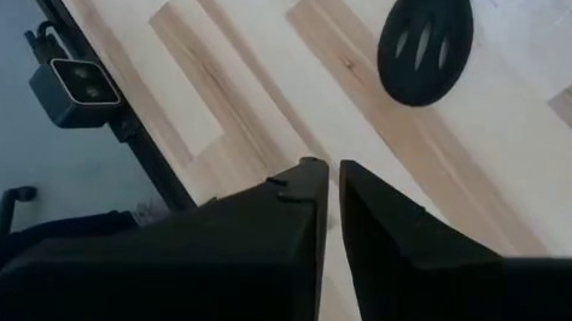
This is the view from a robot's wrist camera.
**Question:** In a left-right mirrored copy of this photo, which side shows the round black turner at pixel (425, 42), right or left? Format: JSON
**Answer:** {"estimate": "left"}

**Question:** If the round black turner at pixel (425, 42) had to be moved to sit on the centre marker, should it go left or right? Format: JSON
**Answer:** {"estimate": "left"}

